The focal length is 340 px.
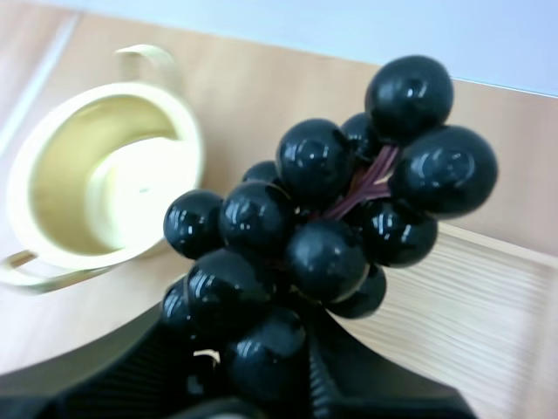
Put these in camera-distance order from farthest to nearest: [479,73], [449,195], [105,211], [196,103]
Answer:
1. [196,103]
2. [479,73]
3. [105,211]
4. [449,195]

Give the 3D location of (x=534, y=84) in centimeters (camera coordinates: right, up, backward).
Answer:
(22.6, 11.4, -30.0)

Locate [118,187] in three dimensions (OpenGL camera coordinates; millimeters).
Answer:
(-138, 21, -285)

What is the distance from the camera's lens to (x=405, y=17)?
27.7cm

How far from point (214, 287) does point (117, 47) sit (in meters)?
0.43

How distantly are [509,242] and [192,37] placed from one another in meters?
0.39

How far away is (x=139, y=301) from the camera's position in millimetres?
317

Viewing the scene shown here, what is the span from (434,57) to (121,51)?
34.7 centimetres

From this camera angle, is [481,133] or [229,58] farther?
[229,58]

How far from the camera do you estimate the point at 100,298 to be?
1.063 feet

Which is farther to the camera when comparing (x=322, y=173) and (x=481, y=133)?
(x=481, y=133)

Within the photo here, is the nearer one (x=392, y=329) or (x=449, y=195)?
(x=449, y=195)

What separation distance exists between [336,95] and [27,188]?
29.3 cm

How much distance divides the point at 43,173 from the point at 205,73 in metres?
0.19

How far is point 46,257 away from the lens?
26.5 cm

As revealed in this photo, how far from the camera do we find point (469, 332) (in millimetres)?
257

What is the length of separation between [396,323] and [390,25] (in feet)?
0.82

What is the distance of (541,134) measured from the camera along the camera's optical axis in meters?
0.29

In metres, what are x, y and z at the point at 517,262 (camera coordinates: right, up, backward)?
(0.185, -0.039, -0.263)

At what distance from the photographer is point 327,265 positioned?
8.4 cm

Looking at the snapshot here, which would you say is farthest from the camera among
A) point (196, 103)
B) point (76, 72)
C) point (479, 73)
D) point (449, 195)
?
point (76, 72)

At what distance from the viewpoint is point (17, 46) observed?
438 millimetres

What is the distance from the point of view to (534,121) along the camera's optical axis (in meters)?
0.30
